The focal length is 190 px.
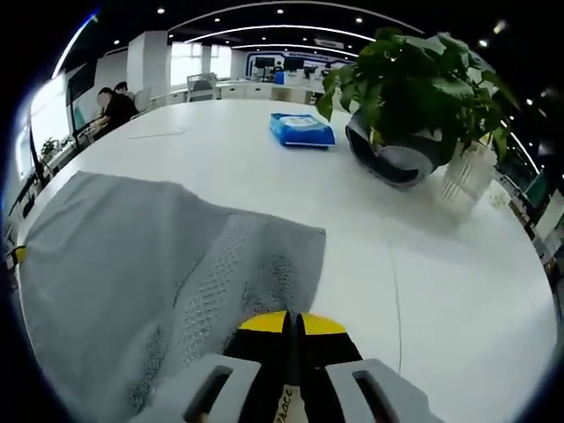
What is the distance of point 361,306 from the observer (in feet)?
0.429

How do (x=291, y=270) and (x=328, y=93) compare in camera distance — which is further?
(x=328, y=93)

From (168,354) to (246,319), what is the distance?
0.207 feet

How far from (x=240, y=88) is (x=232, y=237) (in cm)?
278.1

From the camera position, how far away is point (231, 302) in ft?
0.366

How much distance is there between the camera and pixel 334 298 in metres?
0.135

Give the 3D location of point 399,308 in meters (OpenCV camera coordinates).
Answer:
(0.094, 0.071, 0.129)

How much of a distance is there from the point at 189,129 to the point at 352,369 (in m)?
0.553

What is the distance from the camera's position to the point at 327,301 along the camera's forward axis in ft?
0.435

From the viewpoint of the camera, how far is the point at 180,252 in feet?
0.468

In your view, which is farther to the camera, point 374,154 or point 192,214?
point 374,154

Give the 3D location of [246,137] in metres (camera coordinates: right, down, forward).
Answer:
(-0.093, -0.187, 0.354)

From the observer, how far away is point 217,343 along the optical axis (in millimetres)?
93

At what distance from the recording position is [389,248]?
0.178m

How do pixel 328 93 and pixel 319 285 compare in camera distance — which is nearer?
pixel 319 285

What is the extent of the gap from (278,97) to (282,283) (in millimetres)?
2992

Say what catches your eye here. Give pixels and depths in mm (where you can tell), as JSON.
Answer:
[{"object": "potted plant", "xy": [413, 88], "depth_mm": 138}, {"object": "white ribbed cup", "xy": [463, 181]}, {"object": "bench", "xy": [458, 291]}, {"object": "blue packet", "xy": [301, 130], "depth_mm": 313}]

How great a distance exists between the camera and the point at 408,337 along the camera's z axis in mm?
110
